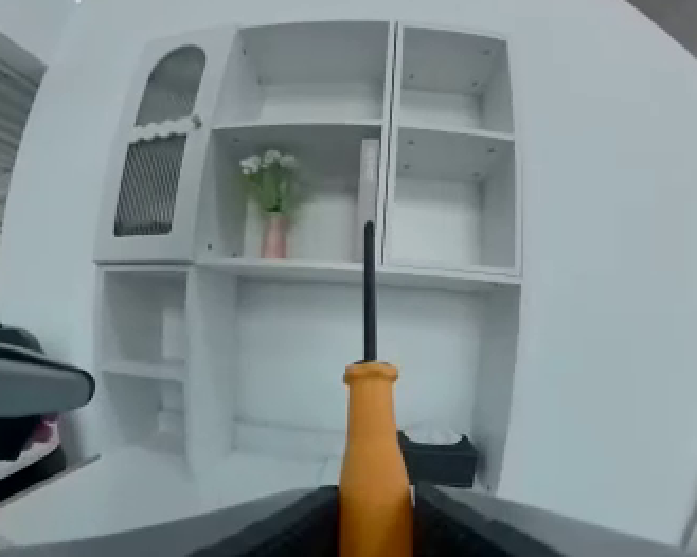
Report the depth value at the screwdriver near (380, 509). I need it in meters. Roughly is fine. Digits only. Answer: 0.09
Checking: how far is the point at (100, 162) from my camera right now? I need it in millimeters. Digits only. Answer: 1026
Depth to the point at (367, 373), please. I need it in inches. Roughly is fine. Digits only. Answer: 4
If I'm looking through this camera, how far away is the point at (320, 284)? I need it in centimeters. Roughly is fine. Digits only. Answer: 89
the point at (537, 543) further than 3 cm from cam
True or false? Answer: True.
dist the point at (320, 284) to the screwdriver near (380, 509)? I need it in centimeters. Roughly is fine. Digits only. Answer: 80
